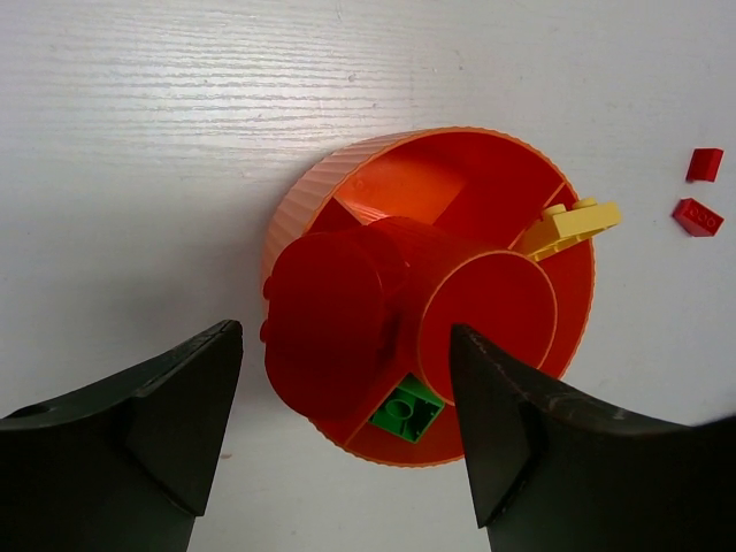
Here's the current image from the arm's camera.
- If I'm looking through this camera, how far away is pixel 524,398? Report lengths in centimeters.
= 8.3
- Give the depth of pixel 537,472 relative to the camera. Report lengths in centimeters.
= 7.4
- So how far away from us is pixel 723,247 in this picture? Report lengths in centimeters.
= 38.4
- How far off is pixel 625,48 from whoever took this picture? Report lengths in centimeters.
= 29.9
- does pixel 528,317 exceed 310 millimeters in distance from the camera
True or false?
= false
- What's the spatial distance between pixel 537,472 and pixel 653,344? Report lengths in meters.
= 0.383
